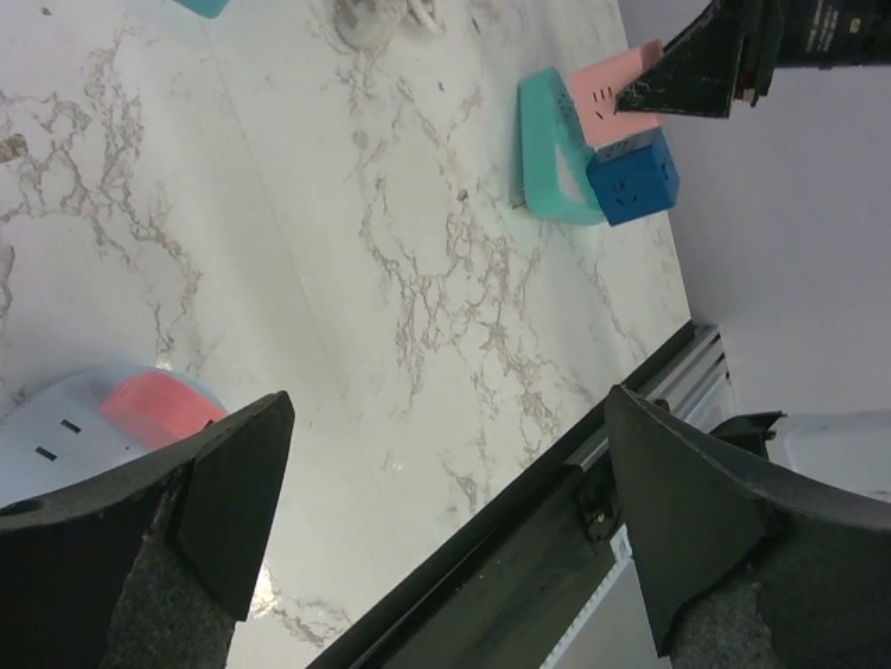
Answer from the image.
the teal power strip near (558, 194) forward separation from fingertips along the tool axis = 28.4 centimetres
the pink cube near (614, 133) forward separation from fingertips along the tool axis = 31.7 centimetres
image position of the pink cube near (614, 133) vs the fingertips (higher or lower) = Higher
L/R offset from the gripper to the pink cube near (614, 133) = Right: 13.0 centimetres
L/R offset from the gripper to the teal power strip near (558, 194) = Right: 8.6 centimetres
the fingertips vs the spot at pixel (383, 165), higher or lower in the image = Lower
